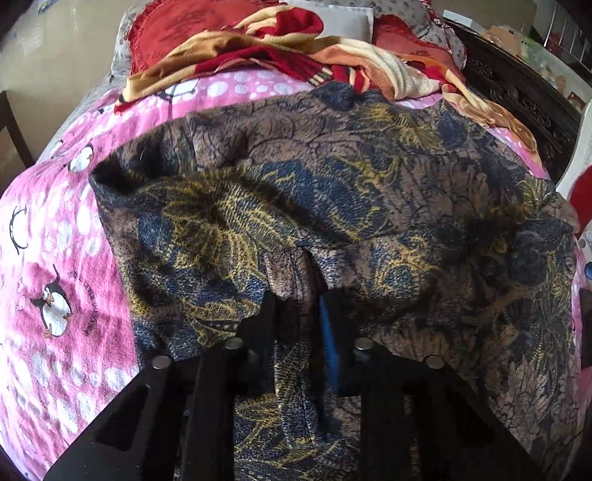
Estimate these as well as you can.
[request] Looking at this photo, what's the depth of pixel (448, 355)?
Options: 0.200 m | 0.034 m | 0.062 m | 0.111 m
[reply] 0.111 m
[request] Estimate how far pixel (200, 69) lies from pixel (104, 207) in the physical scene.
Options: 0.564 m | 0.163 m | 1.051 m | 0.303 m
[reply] 0.163 m
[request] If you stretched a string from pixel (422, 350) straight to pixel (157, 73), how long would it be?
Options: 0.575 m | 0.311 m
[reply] 0.311 m
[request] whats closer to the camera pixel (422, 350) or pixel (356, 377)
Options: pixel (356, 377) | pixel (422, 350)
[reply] pixel (356, 377)
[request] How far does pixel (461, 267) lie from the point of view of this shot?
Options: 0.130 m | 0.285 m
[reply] 0.130 m
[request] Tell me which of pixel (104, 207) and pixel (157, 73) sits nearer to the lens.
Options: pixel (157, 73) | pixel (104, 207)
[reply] pixel (104, 207)
